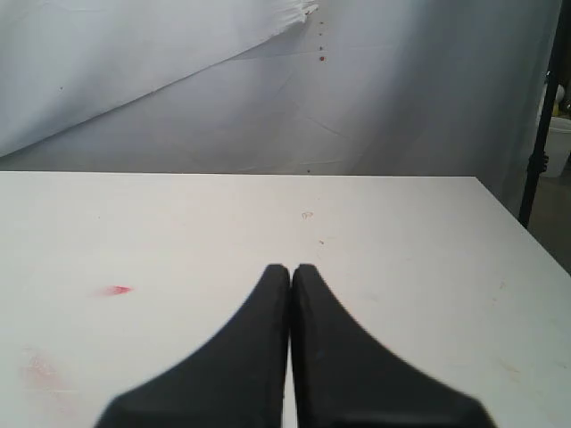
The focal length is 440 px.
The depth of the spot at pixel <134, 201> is 24 in.
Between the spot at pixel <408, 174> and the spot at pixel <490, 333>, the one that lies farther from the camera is the spot at pixel <408, 174>.
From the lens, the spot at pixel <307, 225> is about 22 in away.
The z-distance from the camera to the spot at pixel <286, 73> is 37 in.
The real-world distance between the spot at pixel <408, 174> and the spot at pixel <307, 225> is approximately 22 in.
